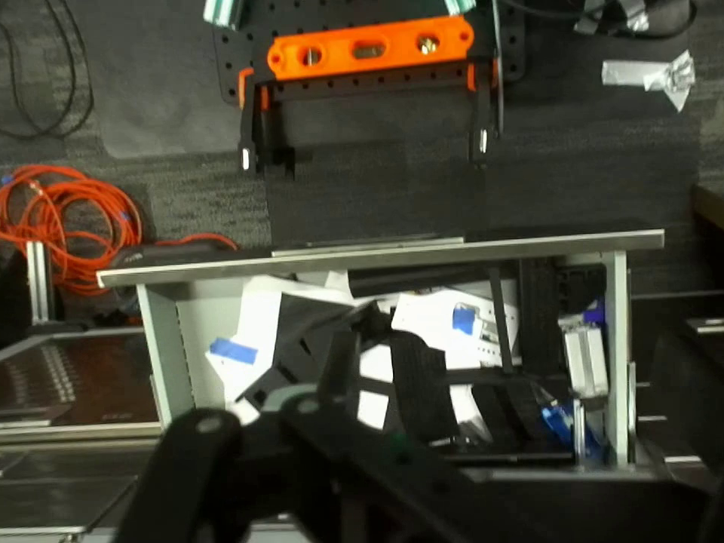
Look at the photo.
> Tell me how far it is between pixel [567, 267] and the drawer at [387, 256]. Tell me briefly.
Looks like 19 centimetres.
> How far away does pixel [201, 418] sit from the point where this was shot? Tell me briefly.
Close to 11 centimetres.
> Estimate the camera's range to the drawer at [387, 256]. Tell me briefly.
Roughly 55 centimetres.
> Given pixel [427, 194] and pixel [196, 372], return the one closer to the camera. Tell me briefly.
Pixel [196, 372], it seems.
